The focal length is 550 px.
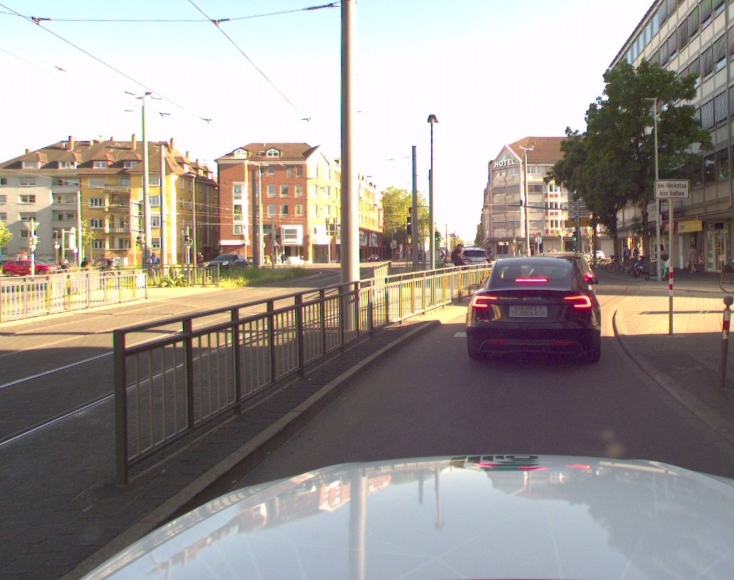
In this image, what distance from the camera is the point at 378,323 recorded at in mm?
9551

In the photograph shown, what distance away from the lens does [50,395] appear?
656cm

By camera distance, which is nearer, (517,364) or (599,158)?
(517,364)

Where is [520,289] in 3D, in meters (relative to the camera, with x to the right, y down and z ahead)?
(2.01, 0.00, 6.75)

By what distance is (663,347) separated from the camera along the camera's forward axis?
7375mm

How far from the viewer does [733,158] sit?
81.4 ft

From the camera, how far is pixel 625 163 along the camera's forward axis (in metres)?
25.7

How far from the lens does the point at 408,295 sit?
430 inches

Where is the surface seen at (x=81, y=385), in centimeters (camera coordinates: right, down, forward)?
(-295, 99, 692)

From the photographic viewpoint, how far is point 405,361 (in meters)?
7.62

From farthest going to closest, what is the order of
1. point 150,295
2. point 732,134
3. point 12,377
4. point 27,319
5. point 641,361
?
point 732,134 → point 150,295 → point 27,319 → point 12,377 → point 641,361

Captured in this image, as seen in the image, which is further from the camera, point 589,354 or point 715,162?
point 715,162

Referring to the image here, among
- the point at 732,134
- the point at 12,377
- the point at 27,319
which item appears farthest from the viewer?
the point at 732,134

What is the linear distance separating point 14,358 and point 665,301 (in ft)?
45.6

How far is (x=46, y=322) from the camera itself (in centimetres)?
1372

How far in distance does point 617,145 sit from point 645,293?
11.6 metres

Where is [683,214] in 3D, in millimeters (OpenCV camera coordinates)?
(20864, -4779, 31980)

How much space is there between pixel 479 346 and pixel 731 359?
3.31 metres

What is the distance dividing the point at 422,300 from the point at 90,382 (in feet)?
20.7

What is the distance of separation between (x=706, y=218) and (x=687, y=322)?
19924 mm

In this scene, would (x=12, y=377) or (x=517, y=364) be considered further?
(x=12, y=377)

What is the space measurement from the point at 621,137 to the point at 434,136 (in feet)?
61.6

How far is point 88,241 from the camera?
81257 millimetres
